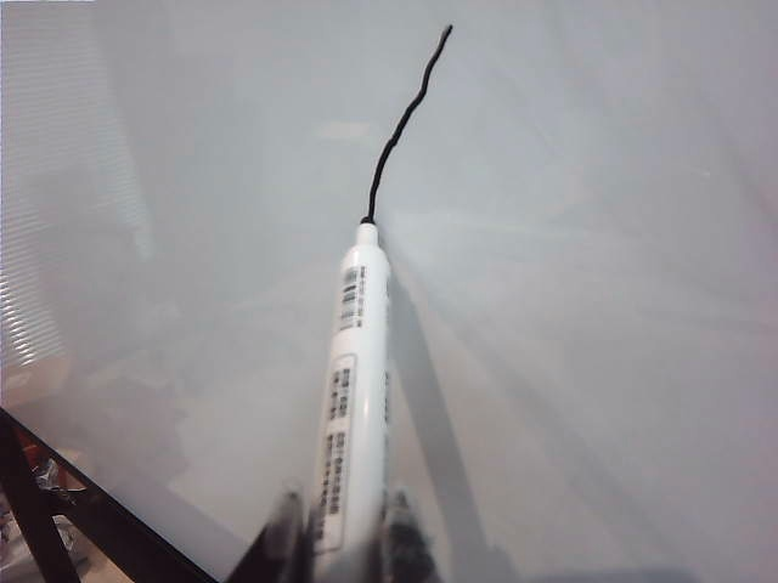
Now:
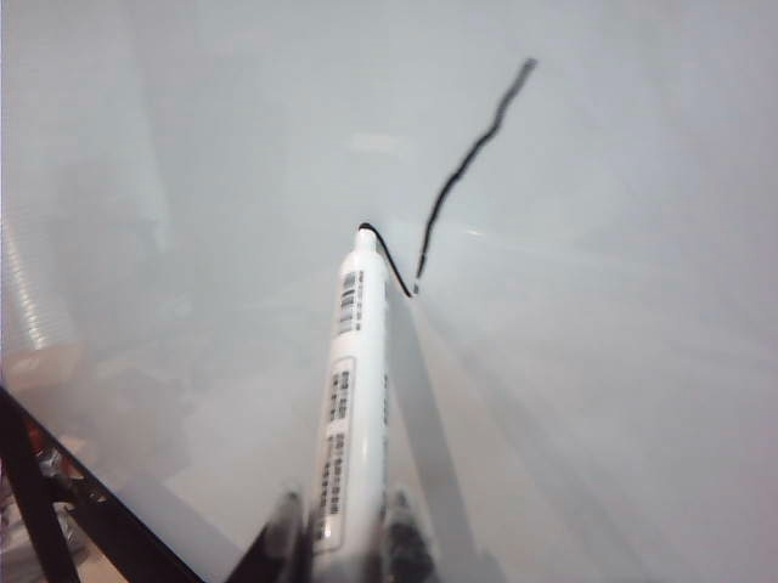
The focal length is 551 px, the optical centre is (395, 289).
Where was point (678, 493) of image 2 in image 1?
[612, 421]
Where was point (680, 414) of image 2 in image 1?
[606, 345]
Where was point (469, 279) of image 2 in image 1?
[414, 240]
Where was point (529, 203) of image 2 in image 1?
[459, 160]
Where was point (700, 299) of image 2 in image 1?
[612, 235]
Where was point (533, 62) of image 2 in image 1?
[450, 28]
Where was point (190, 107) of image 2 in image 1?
[146, 98]
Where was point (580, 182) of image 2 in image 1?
[501, 136]
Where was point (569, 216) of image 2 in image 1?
[494, 169]
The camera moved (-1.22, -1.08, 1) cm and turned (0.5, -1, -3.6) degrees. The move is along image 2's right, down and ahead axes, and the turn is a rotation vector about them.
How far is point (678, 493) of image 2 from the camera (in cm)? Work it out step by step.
In image 1: (612, 421)
Lens distortion: small
Without the rotation = (612, 421) rotated by (-0.5, 1, 3.6) degrees = (615, 441)
Disparity in x = 615 - 678 = -63 px
Pixels from centre = 615 - 395 = 220 px
Depth = (focal length · move right - pixels from centre · move ahead) / disparity = (551 · (-1.22) - 220 · 1) / (-63) = (-672.22 - 220) / (-63) = -892.22 / (-63) = 14.2 cm
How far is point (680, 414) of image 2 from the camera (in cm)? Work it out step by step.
In image 1: (606, 345)
Lens distortion: small
Without the rotation = (606, 345) rotated by (-0.5, 1, 3.6) degrees = (613, 364)
Disparity in x = 613 - 680 = -67 px
Pixels from centre = 613 - 395 = 218 px
Depth = (focal length · move right - pixels from centre · move ahead) / disparity = (551 · (-1.22) - 218 · 1) / (-67) = (-672.22 - 218) / (-67) = -890.22 / (-67) = 13.3 cm
